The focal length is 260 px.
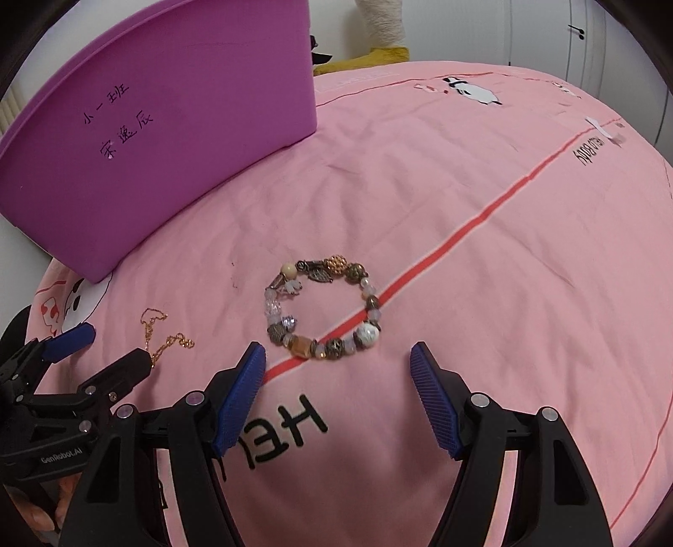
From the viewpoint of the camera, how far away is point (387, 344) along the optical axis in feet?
0.408

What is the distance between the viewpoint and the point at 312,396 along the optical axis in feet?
0.386

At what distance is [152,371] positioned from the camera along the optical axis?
0.131 metres

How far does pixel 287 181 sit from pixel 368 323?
0.139m

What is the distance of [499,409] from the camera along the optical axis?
0.066 meters

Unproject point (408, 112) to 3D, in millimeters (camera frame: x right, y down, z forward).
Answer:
(79, -197, 236)

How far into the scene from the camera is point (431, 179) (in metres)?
0.175

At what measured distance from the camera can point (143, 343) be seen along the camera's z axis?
141mm

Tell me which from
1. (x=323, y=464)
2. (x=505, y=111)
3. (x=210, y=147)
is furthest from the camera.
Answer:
(x=505, y=111)

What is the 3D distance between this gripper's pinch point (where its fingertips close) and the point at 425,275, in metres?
0.065

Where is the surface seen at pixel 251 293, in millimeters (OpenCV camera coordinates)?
(-52, 3, 150)

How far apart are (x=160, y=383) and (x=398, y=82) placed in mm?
453

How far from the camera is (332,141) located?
0.720ft

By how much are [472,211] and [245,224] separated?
0.164 metres

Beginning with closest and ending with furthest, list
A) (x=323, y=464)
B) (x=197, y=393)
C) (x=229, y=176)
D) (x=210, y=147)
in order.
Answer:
1. (x=197, y=393)
2. (x=323, y=464)
3. (x=210, y=147)
4. (x=229, y=176)

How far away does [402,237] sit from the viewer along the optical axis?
0.502 ft

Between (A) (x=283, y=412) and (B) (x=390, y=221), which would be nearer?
(A) (x=283, y=412)

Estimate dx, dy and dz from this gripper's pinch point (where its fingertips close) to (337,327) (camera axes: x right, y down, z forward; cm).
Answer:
(-0.2, -1.6, 0.4)

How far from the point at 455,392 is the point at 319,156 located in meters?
0.211

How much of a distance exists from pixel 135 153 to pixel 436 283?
228 millimetres

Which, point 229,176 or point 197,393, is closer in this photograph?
point 197,393

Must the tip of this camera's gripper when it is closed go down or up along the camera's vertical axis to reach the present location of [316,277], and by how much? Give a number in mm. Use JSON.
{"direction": "up", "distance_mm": 42}

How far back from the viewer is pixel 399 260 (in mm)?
146

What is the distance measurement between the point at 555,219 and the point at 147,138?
31.6 centimetres

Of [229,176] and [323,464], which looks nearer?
[323,464]

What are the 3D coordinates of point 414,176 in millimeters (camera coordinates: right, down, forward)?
(58, -84, 178)

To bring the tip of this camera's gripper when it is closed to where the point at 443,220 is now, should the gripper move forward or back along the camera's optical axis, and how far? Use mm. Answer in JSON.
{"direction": "forward", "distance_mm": 25}
